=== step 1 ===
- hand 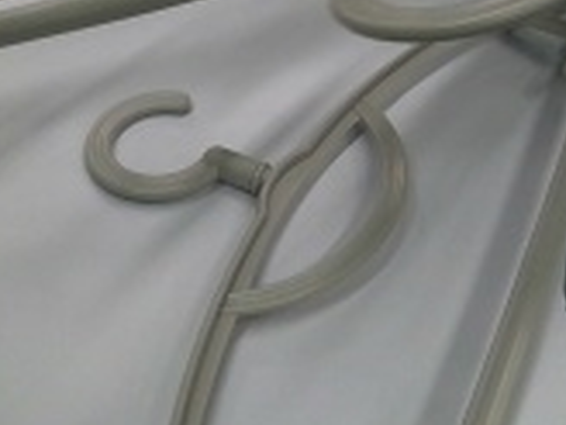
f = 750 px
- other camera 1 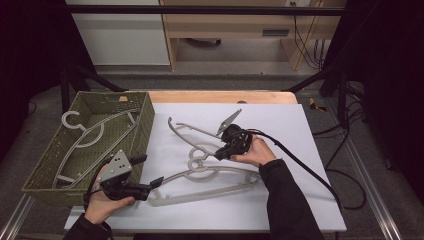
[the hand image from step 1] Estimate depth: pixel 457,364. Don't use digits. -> Twenty-six centimetres
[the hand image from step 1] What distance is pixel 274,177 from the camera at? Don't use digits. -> Twenty-nine centimetres
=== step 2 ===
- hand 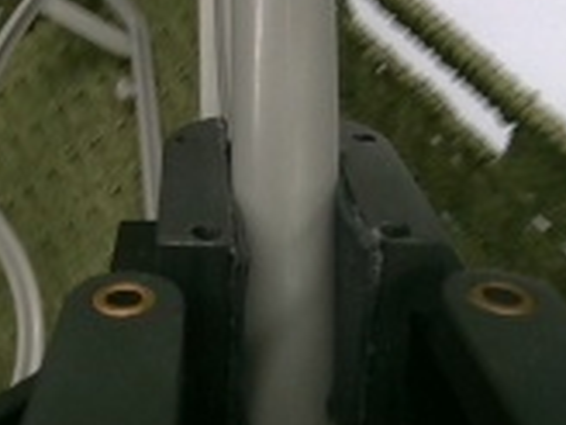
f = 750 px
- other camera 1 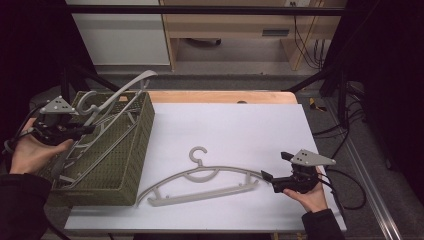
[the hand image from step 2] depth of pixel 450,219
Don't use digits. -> Thirty-two centimetres
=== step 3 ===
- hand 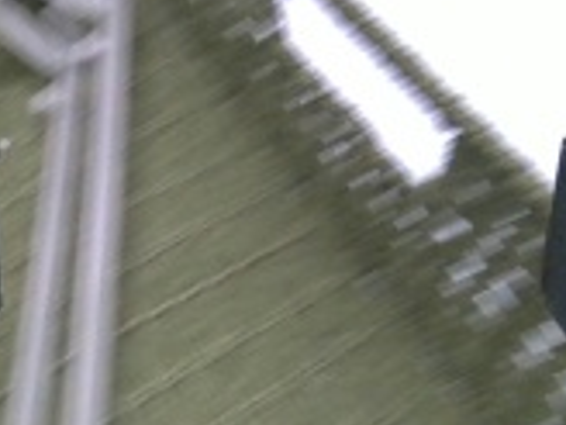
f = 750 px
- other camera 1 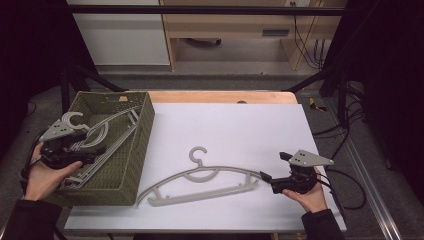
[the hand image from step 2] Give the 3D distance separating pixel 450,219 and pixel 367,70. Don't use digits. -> Seven centimetres
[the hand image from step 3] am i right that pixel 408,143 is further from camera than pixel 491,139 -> Yes
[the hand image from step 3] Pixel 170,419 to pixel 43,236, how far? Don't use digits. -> Nine centimetres
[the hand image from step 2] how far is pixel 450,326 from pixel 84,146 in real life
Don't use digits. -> Twenty-nine centimetres
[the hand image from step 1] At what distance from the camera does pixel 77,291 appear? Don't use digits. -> Twenty-seven centimetres
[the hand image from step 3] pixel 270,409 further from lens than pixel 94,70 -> No
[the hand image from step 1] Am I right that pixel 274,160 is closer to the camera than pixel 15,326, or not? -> No
